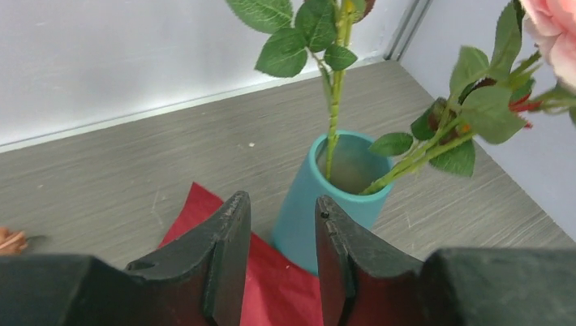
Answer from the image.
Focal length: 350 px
### How far from the camera would you say the point at (1, 207) is?
41.7 cm

### Please tell me the depth of the point at (176, 70) as seen from the camera.
53.1 cm

### 100 cm — is the point at (228, 96) closer than that to the camera? Yes or no?
Yes

### Along the viewing direction, how far away is the point at (340, 254)?
8.3 cm

